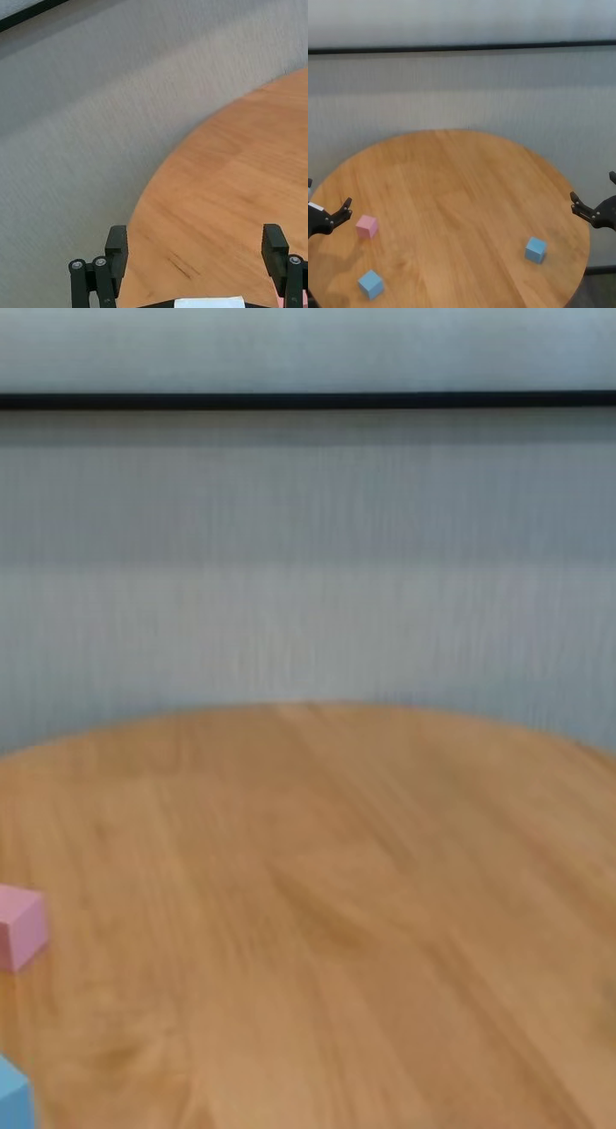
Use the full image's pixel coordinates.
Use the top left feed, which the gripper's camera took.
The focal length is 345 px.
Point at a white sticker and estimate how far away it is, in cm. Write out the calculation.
Pixel: (211, 305)
Edges: (174, 307), (244, 304)
Size in pixels = √((244 - 174)² + (307 - 304)²) = 70 px
Real size ≈ 2.2 cm
Depth = focal length · real size / size in pixels = 345 · 2.2 / 70 = 10.8 cm
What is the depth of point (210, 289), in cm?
29.7
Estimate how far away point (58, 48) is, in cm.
44.4
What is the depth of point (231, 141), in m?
0.47
